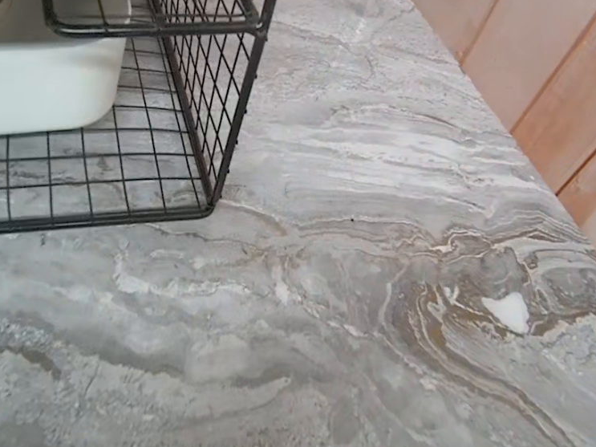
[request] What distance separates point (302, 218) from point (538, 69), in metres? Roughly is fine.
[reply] 0.23 m
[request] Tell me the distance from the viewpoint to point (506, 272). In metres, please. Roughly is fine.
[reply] 0.27 m
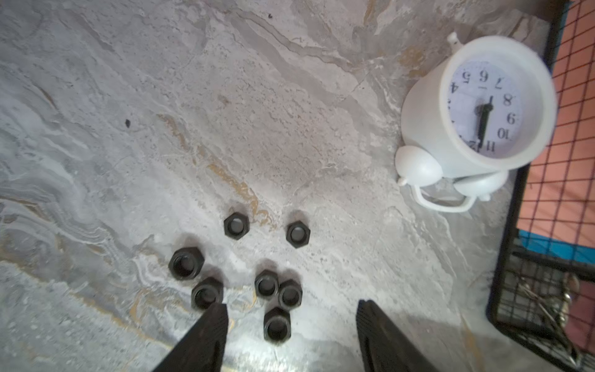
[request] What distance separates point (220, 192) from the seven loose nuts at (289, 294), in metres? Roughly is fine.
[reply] 0.09 m
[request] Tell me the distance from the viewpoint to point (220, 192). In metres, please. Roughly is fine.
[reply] 0.16 m
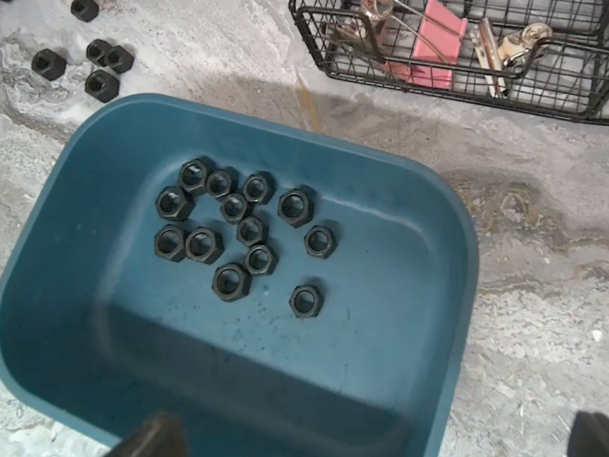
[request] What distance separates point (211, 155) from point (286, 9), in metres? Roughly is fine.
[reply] 0.13 m
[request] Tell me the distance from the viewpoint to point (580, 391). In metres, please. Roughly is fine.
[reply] 0.22 m
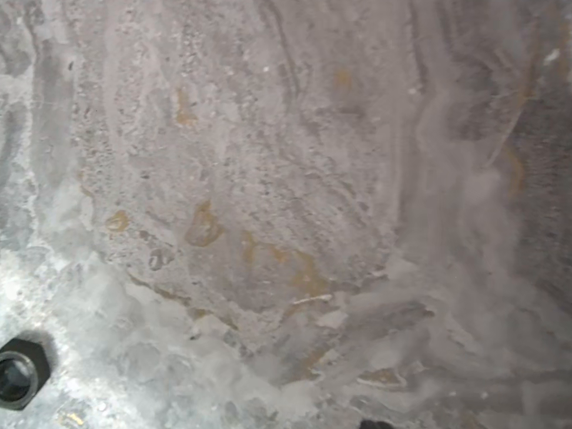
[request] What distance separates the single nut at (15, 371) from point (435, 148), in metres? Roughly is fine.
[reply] 0.18 m
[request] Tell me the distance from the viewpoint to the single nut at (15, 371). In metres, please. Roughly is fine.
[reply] 0.12 m
